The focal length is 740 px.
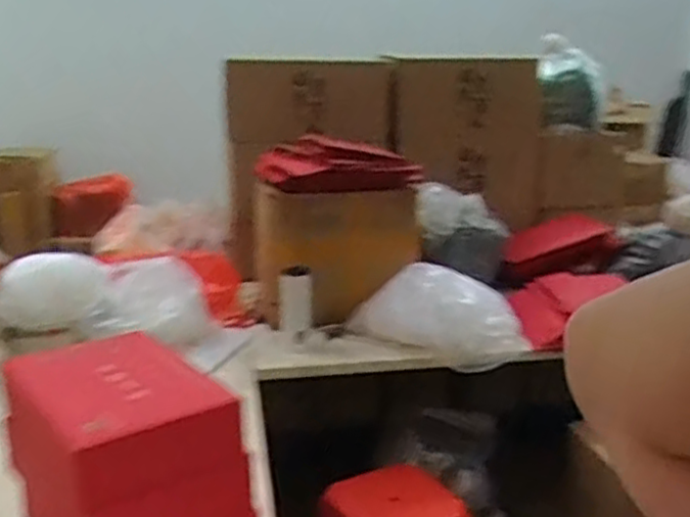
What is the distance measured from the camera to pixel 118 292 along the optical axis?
182.8 centimetres

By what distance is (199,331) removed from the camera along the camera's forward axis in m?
1.912

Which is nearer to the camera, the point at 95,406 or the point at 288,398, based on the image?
the point at 95,406

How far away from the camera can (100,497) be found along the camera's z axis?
0.970m

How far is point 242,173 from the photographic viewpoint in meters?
2.634

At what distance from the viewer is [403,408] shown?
6.488 feet

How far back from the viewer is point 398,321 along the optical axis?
5.898ft

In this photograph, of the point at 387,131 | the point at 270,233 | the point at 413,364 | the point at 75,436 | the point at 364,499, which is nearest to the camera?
the point at 75,436

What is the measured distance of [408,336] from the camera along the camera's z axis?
1.806 metres

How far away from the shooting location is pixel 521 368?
1.954m

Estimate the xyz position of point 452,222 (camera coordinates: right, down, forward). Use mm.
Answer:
(319, -108, 2190)

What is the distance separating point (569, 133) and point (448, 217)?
89.4cm

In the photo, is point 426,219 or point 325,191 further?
point 426,219

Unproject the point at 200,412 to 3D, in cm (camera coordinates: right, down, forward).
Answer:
(-19.3, 20.7, 99.4)

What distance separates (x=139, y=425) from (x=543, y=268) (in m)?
1.735

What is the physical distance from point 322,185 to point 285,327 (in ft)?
1.250

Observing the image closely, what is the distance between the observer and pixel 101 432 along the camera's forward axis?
0.976 metres

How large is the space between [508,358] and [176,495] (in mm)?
1101

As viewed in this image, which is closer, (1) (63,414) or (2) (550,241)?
(1) (63,414)

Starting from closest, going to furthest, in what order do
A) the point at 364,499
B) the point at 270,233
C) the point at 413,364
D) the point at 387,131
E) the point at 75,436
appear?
the point at 75,436
the point at 364,499
the point at 413,364
the point at 270,233
the point at 387,131

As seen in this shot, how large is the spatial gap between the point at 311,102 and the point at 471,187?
76.1cm

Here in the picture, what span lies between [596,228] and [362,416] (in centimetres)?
104.3

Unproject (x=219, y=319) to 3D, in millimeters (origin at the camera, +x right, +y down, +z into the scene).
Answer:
(-376, 182, 2213)
